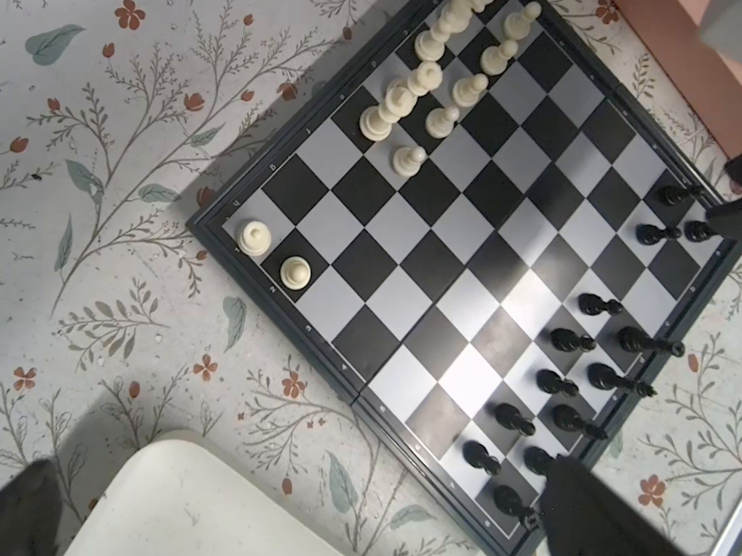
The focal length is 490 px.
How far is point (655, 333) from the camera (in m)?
0.29
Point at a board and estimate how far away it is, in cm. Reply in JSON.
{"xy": [454, 258], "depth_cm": 27.9}
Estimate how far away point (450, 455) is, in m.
0.27
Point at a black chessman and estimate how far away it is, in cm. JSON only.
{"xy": [604, 377], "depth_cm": 27.6}
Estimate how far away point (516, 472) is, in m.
0.27
